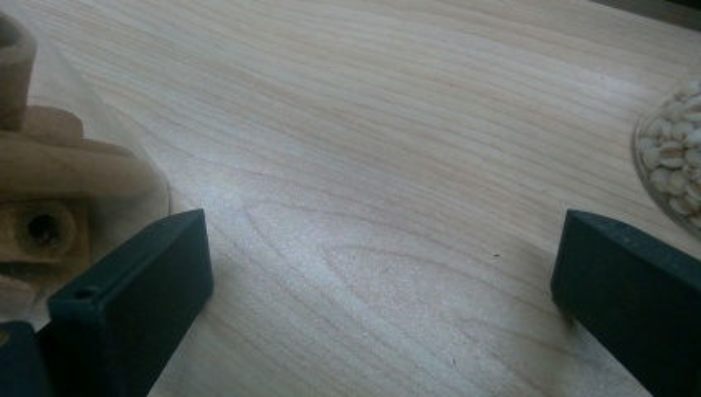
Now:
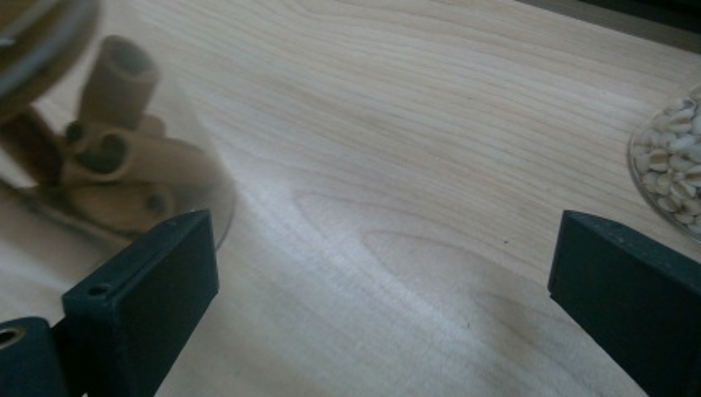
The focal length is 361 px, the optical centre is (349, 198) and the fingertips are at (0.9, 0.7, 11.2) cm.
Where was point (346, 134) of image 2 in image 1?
[308, 130]
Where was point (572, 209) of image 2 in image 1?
[575, 209]
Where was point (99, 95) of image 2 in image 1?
out of view
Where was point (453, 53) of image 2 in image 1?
[432, 34]
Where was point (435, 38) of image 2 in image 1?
[411, 17]
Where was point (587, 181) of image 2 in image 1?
[588, 180]
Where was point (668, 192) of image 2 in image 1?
[683, 192]
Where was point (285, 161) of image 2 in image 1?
[234, 163]
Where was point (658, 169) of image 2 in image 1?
[671, 165]
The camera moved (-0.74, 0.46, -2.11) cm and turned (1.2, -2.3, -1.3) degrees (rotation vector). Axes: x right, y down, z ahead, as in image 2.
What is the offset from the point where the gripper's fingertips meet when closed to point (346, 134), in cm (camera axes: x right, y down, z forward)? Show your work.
Same point in image 1: (308, 130)
Lens distortion: small
Corrected for the turn = (308, 130) rotated by (-1.2, 2.3, 1.3) degrees = (324, 137)
Shift in x = 324 - 346 = -22 px
Pixels from centre = 324 - 349 = -25 px
Depth = (focal length * move right - pixels from centre * move ahead) / shift = (361 * (-0.74) - (-25) * (-2.11)) / (-22) = (-267.14 - 52.75) / (-22) = -319.89 / (-22) = 14.5 cm
Right of the camera = (x - centre x) * depth / focal length = (346 - 349) * 14.5 / 361 = -0.1 cm
Down from the camera = (y - centre y) * depth / focal length = (134 - 198) * 14.5 / 361 = -2.6 cm
From the fingertips = (right, down, depth) - fingertips = (-0.1, -2.6, 14.5) - (0.9, 0.7, 11.2) = (-1.0, -3.3, 3.3) cm
Is that point where the fingertips would close? no
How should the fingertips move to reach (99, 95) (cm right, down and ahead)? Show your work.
Same point in image 1: out of view, so can't triangulate
Depth by eye ≈ 8.0 cm
Right of the camera = (x - centre x) * depth / focal length = (99 - 349) * 8.0 / 361 = -5.5 cm
Down from the camera = (y - centre y) * depth / focal length = (95 - 198) * 8.0 / 361 = -2.3 cm
From the fingertips = (right, down, depth) - fingertips = (-5.5, -2.3, 8.0) - (0.9, 0.7, 11.2) = (-6.4, -3.0, -3.2) cm
Is that point where the fingertips would close? no
